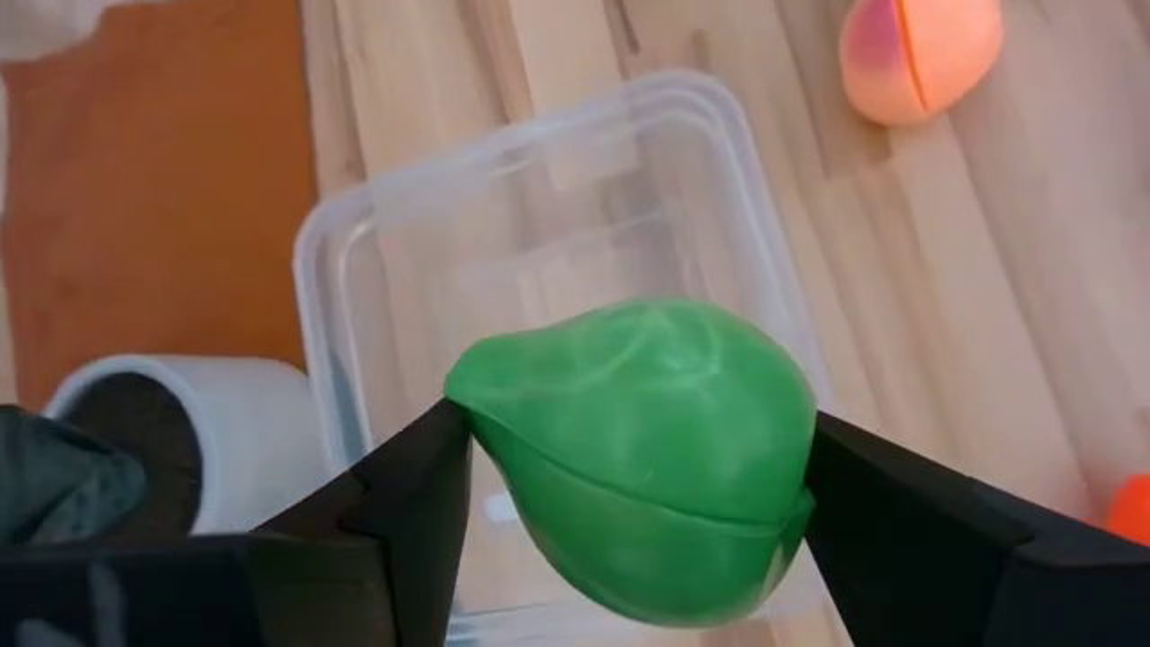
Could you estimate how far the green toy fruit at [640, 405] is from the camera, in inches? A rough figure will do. 3 inches.
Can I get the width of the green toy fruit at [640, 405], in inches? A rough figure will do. 2 inches.
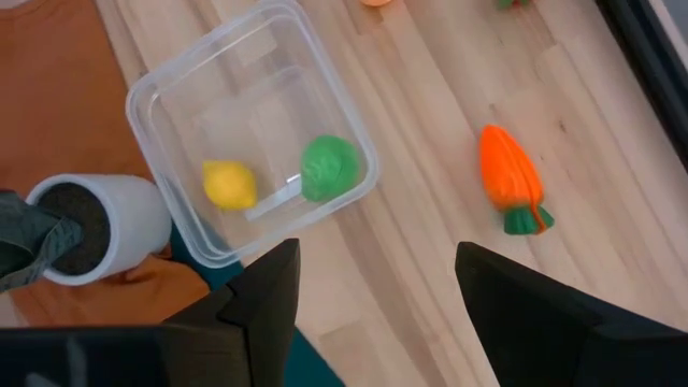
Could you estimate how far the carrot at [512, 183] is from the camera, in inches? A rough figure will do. 11 inches.
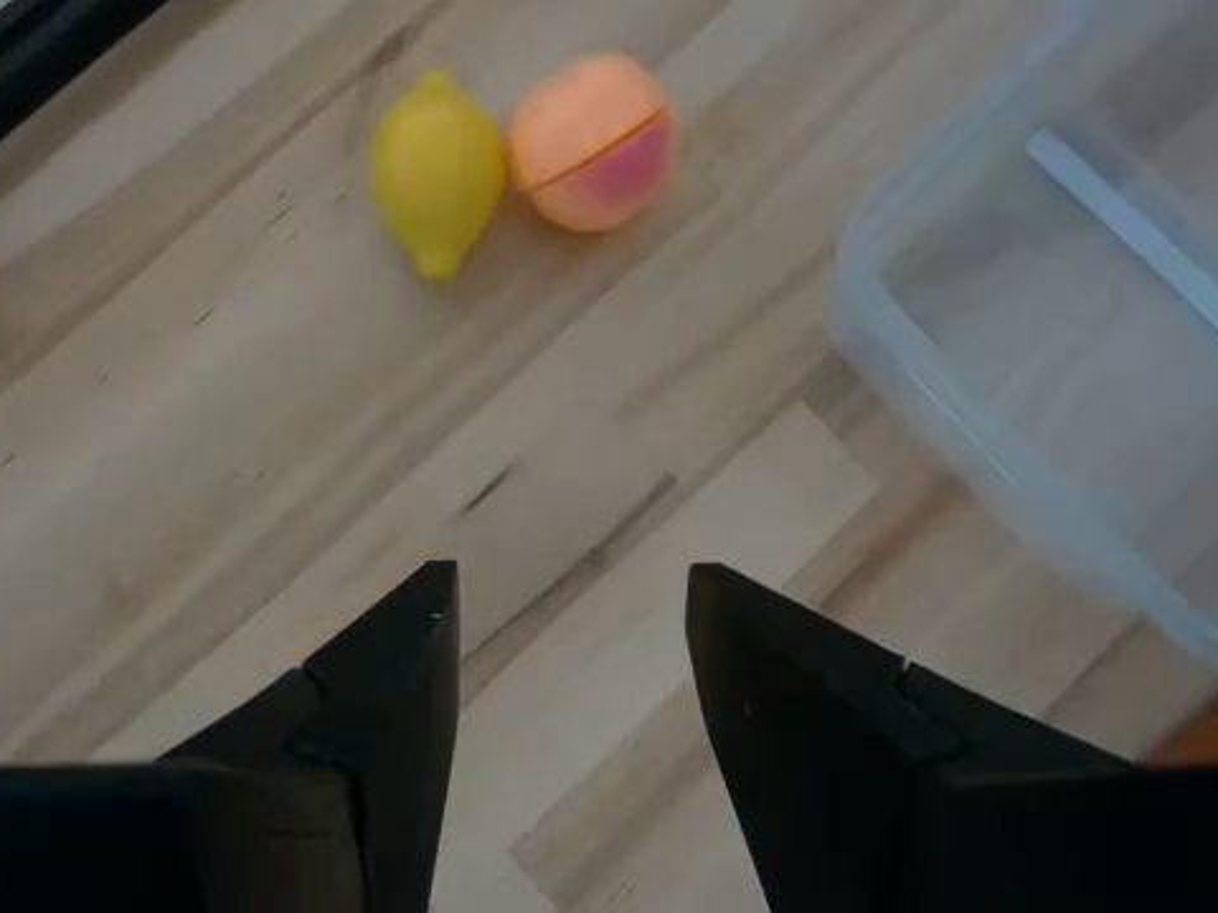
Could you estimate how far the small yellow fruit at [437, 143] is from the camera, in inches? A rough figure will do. 10 inches.
